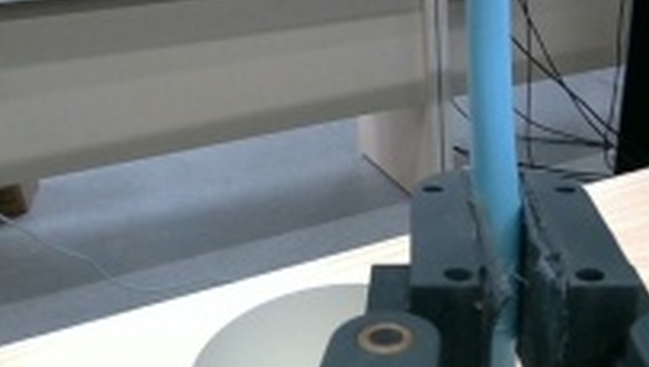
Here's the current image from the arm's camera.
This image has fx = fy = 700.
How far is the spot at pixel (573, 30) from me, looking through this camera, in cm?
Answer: 178 cm
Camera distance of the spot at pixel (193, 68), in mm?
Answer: 1521 mm
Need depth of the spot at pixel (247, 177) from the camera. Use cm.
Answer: 226 cm
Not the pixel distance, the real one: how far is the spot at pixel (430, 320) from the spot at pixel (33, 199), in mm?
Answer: 2339 mm
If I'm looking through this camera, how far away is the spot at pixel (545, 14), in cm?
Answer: 174 cm
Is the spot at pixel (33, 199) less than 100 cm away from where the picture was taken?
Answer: no
